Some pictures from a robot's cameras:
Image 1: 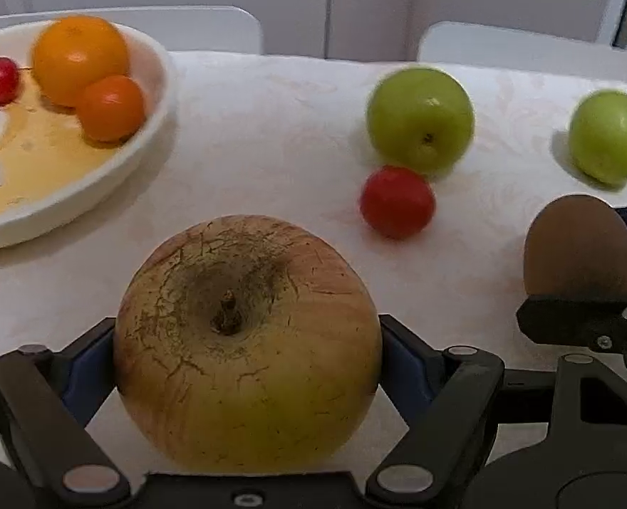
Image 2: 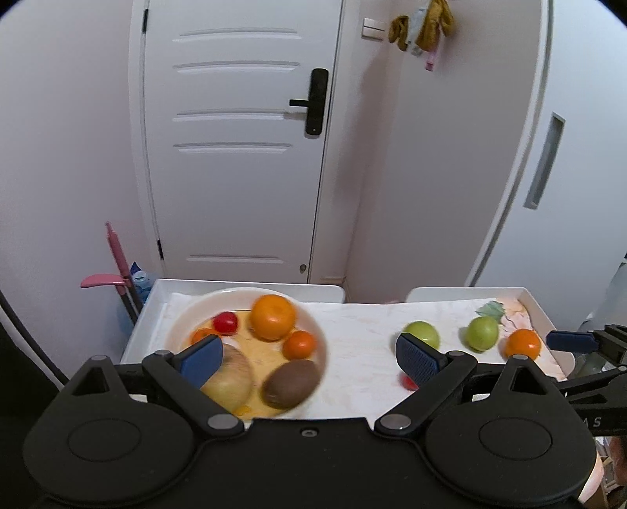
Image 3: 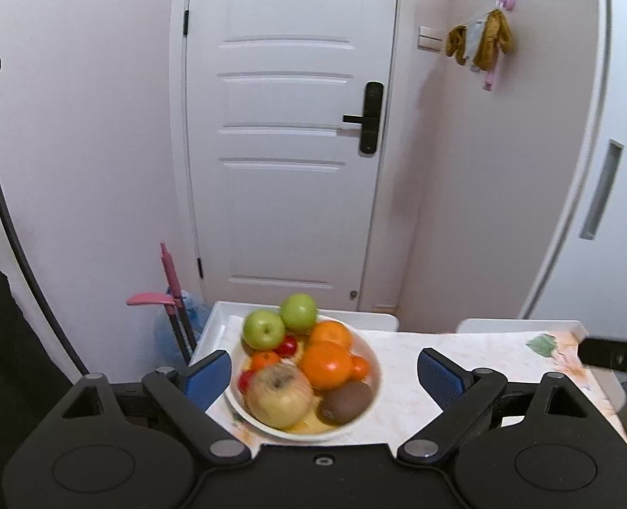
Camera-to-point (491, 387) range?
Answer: ~80 mm
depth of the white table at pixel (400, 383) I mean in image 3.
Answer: ~404 mm
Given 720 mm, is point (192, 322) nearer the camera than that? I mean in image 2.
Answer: Yes
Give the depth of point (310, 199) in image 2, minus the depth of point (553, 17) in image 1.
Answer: 780 mm
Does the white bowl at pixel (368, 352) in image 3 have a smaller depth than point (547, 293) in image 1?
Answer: No
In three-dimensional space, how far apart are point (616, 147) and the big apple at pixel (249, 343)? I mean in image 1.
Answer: ~233 mm
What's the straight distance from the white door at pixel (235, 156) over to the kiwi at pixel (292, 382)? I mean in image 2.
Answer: ~1044 mm
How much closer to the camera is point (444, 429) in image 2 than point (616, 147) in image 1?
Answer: 192 mm
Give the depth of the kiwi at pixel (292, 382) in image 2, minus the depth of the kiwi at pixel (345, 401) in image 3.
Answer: -56 mm
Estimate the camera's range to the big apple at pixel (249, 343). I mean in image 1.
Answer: ~114 mm
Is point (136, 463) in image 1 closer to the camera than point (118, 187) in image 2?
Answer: Yes
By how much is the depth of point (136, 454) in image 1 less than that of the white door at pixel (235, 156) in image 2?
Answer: 939 mm
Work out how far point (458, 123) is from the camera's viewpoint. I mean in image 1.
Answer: ~239 mm
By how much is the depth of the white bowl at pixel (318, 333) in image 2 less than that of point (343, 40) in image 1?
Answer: 855 mm
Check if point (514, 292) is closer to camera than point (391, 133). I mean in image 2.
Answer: Yes
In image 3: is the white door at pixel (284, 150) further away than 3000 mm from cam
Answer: No
